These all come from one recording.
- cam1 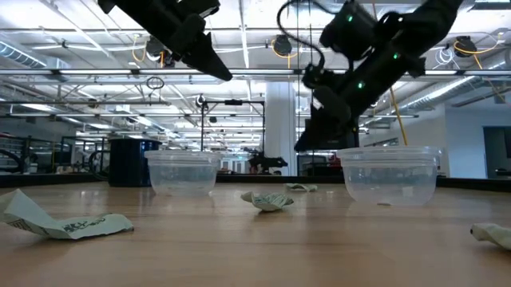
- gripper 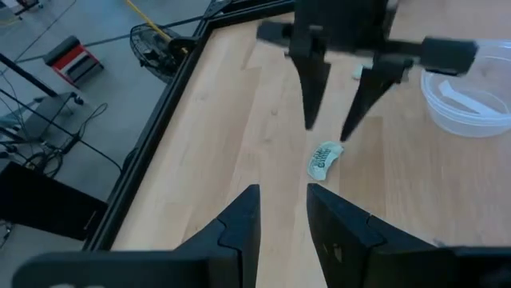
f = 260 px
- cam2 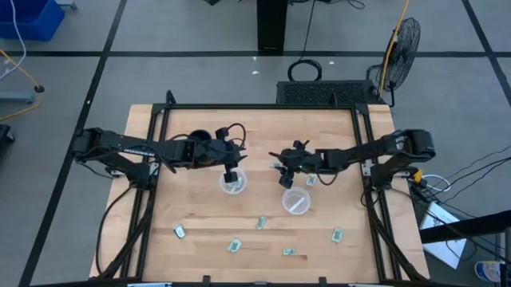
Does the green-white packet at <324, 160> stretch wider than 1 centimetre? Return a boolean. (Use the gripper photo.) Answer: True
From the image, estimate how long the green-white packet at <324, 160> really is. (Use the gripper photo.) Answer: Roughly 5.6 centimetres.
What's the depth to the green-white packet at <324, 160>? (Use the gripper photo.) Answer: Roughly 31.7 centimetres.
